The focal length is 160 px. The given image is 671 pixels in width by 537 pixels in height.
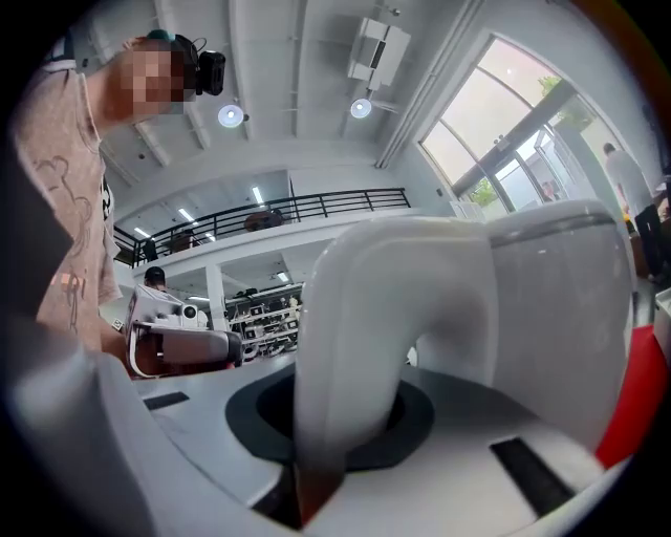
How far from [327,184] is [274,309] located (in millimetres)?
3061

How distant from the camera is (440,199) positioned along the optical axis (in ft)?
9.58

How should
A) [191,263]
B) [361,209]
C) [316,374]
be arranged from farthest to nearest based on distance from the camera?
1. [361,209]
2. [191,263]
3. [316,374]

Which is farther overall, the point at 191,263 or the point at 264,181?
the point at 264,181

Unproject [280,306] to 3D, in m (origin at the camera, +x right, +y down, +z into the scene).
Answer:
(-1.039, 0.727, 2.829)

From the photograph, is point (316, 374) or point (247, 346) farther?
point (247, 346)

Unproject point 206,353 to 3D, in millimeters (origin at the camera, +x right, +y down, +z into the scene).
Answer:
(-94, 62, 87)

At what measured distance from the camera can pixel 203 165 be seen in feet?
10.10

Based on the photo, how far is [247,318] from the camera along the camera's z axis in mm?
2690

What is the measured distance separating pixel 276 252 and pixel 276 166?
227.6 cm

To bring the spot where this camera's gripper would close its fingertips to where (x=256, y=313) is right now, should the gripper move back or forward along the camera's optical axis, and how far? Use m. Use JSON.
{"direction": "forward", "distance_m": 2.643}

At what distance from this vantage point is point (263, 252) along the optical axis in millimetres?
2887

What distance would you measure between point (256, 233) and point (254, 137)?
9.373ft

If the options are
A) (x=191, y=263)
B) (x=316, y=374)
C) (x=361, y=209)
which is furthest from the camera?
(x=361, y=209)

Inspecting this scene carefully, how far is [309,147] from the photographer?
3.59m

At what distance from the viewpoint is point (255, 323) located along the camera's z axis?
107.57 inches

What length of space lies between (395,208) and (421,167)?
116.9cm

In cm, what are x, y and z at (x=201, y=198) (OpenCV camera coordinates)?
(-381.3, -196.9, 349.7)

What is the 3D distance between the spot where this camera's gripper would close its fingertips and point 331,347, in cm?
5.6

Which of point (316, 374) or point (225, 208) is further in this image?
point (225, 208)

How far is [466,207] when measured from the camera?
192.8 centimetres

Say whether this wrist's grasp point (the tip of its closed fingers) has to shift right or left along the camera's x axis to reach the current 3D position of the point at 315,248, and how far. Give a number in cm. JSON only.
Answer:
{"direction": "left", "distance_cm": 44.6}

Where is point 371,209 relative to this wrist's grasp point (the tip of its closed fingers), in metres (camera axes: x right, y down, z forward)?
(0.852, -1.446, 3.475)

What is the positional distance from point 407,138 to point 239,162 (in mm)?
4242

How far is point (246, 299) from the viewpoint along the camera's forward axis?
8.600ft

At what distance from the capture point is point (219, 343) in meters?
0.09

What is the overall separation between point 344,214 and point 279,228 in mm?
1459
